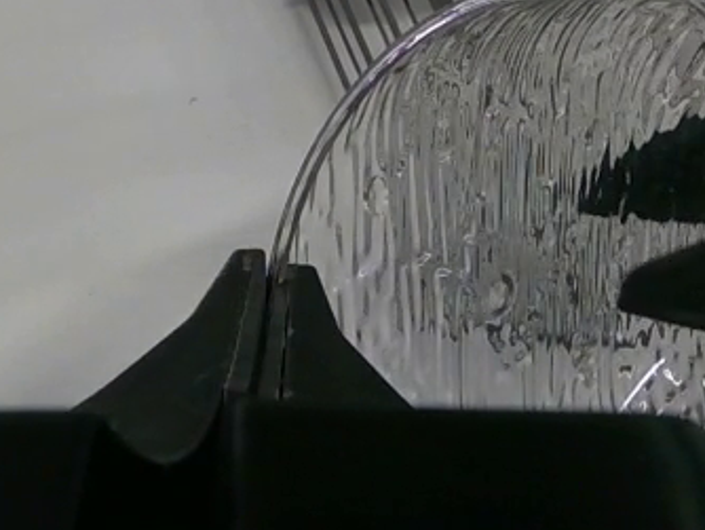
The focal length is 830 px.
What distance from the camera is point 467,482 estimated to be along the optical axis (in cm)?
3.4

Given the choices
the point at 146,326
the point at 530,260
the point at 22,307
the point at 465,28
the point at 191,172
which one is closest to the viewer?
the point at 465,28

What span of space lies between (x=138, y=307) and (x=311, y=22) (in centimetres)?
18.8

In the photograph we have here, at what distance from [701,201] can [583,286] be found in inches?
1.56

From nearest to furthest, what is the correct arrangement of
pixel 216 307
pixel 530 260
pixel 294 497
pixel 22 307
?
pixel 294 497
pixel 216 307
pixel 530 260
pixel 22 307

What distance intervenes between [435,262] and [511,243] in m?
0.02

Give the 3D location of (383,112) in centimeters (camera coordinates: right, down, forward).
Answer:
(0.6, -3.0, 16.4)

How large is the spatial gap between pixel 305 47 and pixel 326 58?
14mm

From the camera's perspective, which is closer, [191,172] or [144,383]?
[144,383]

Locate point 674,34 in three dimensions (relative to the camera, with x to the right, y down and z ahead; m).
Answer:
(0.072, -0.051, 0.184)

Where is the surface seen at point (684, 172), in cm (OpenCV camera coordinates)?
(8.0, -2.3, 20.3)

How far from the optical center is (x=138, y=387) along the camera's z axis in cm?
8.7

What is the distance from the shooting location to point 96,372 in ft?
1.02

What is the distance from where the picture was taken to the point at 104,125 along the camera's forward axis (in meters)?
0.34

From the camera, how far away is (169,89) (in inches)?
14.23

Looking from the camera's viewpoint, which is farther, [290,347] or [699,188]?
[699,188]

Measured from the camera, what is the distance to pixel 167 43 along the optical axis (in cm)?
36.6

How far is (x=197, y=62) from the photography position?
0.37m

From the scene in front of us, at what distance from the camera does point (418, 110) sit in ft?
0.55

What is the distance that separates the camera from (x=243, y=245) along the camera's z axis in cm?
36.8

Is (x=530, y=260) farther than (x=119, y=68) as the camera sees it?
No

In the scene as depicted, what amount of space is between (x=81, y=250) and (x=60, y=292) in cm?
1.9

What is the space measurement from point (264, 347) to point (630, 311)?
126 mm
